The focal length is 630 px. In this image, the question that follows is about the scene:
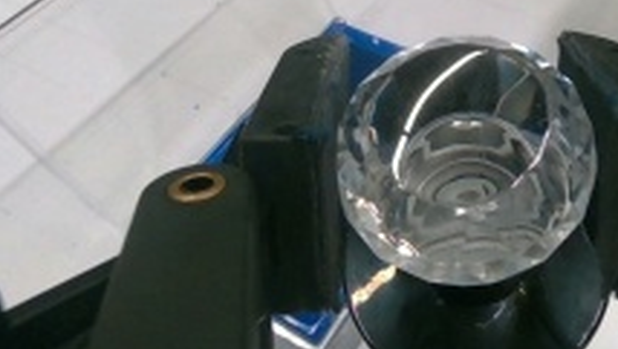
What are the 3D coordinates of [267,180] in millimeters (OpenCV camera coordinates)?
(-5, 1, 83)

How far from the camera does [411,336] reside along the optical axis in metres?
0.10

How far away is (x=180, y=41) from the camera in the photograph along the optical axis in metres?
0.26

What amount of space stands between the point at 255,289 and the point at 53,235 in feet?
0.76

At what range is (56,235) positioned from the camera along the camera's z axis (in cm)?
27.4

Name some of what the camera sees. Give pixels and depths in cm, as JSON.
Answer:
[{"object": "round stamp", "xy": [466, 162], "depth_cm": 9.2}]

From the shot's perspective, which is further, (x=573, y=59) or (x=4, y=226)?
(x=4, y=226)

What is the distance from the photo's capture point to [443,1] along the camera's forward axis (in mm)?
319

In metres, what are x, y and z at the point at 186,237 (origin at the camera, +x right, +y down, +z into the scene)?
(-0.013, 0.007, 0.073)

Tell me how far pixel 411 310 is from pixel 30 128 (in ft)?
0.54

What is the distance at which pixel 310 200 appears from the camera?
0.08 meters

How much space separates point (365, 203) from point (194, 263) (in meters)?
0.03

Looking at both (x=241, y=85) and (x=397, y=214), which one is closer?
(x=397, y=214)

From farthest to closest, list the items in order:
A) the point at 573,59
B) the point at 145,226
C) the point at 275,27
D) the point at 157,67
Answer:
the point at 275,27 → the point at 157,67 → the point at 573,59 → the point at 145,226

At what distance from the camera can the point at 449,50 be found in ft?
0.30

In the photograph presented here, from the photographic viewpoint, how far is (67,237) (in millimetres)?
273

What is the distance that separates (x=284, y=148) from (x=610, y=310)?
18.1 cm

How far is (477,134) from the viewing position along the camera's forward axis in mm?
92
